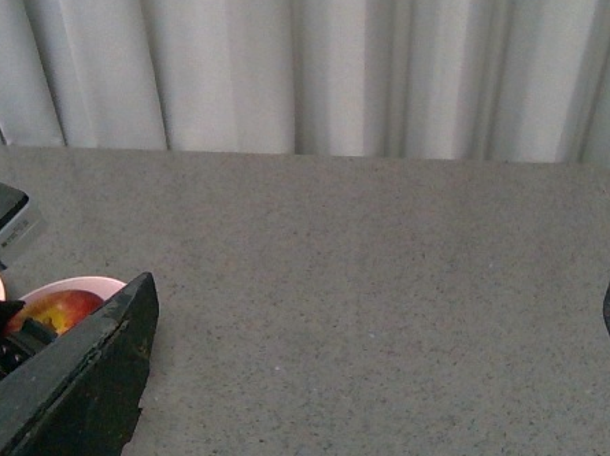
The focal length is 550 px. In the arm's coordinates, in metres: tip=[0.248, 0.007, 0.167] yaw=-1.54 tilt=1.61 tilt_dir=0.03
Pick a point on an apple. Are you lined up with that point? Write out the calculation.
Apple: pixel (61, 308)
Going straight down, the gripper lands: below the picture
Gap right in the picture ≈ -0.221 m
Gap up in the picture ≈ 0.244 m
Picture right, in the arm's axes = (cos(yaw), sin(yaw)) = (cos(-1.54), sin(-1.54)) = (0.031, -1.000)
Picture up, in the arm's axes = (-sin(yaw), cos(yaw)) = (1.000, 0.031)
Move = gap right · picture right + gap up · picture up = -0.221 · (0.031, -1.000) + 0.244 · (1.000, 0.031) = (0.237, 0.229) m
Target = tip + move = (0.248, 0.007) + (0.237, 0.229) = (0.485, 0.236) m
Length of the move = √(0.237² + 0.229²) = 0.330 m
Lined up (within 0.02 m)? 0.330 ≥ 0.02, so no
